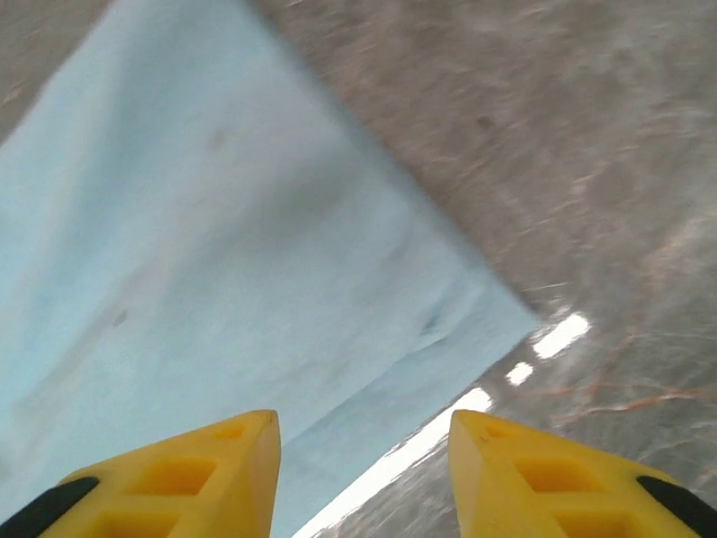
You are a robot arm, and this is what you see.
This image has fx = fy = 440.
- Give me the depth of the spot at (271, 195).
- 15.6 cm
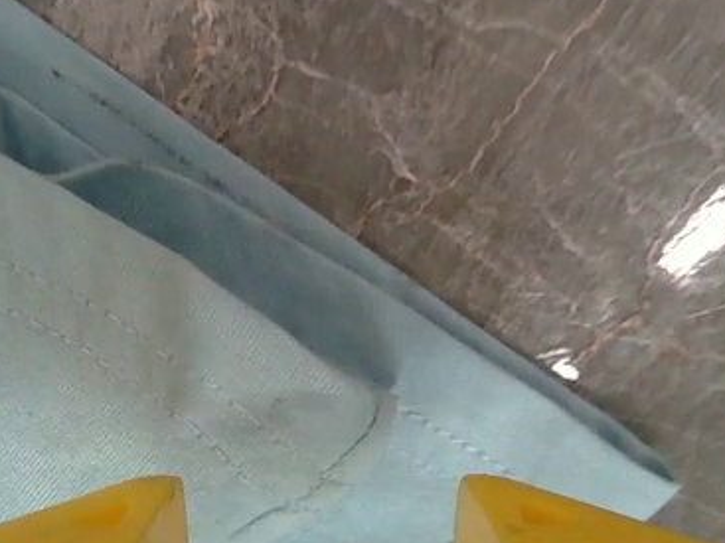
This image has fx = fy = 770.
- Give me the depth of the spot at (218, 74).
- 10.6 cm
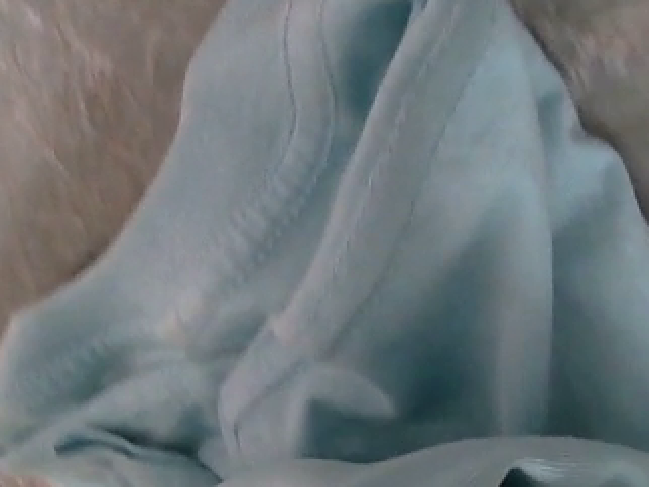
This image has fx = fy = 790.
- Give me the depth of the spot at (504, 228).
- 12.0 cm
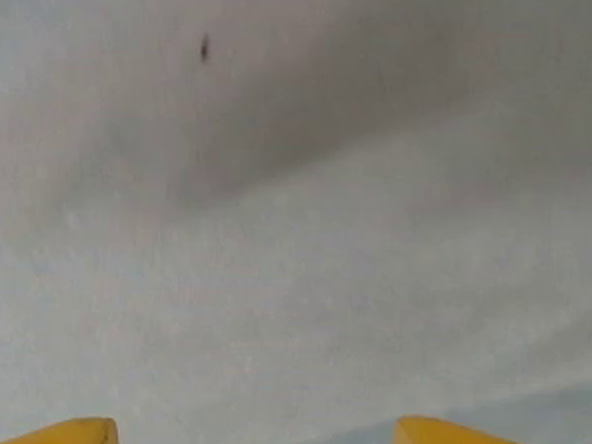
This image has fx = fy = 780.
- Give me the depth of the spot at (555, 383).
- 14.4 cm
